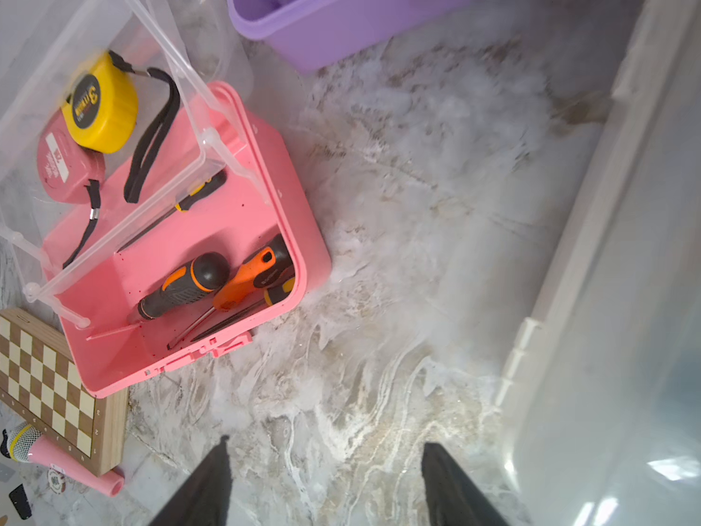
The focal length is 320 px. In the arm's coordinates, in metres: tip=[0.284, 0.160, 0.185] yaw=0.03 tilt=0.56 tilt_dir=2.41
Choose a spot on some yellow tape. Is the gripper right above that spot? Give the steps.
Yellow tape: pixel (99, 105)
Where the gripper would land: (419, 332)
Offset right in the image ≈ -0.200 m
Offset up in the image ≈ 0.150 m
Image right, in the arm's axes = (cos(yaw), sin(yaw)) = (cos(0.03), sin(0.03)) = (1.000, 0.030)
Image up, in the arm's axes = (-sin(yaw), cos(yaw)) = (-0.030, 1.000)
Move = offset right * image right + offset up * image up = -0.200 * (1.000, 0.030) + 0.150 * (-0.030, 1.000) = (-0.205, 0.144) m
Goal = tip + move = (0.284, 0.160) + (-0.205, 0.144) = (0.079, 0.304) m
Distance to move = sqrt((-0.205)^2 + 0.144^2) = 0.251 m
Lined up (within 0.02 m)? 0.251 >= 0.02, so no
